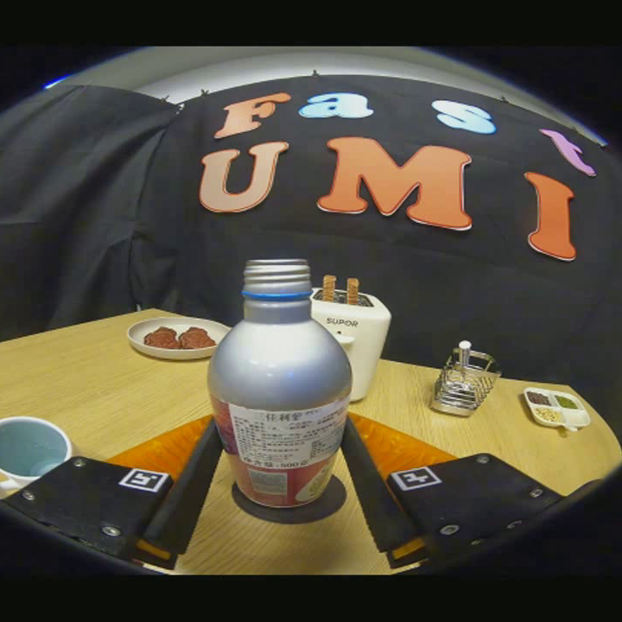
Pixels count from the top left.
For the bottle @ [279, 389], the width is 6.1cm.
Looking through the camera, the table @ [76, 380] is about 33.3cm away.
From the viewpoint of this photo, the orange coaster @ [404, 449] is 10.2cm away.
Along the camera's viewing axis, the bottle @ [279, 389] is 10.3cm out.
